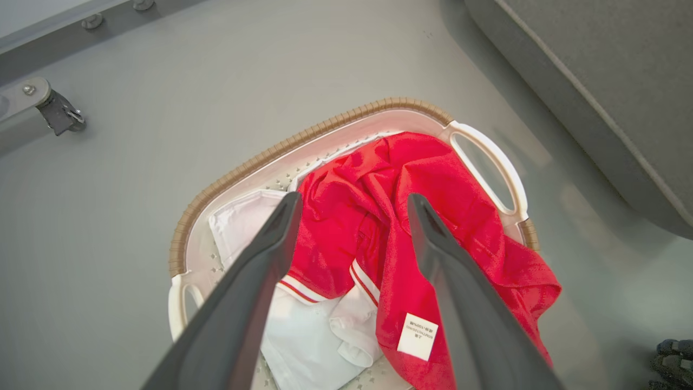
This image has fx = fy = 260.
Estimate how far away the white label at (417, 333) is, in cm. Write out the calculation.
Physical span ≈ 3.1 cm
Edge pixels: (412, 355), (422, 319)
Span in pixels = √((422 - 412)² + (355 - 319)²) = 37 px
Depth = focal length · physical span / span in pixels = 260 · 3.1 / 37 = 21.8 cm
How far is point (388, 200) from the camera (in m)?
0.256
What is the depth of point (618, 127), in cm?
31.6
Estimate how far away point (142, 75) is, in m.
0.426
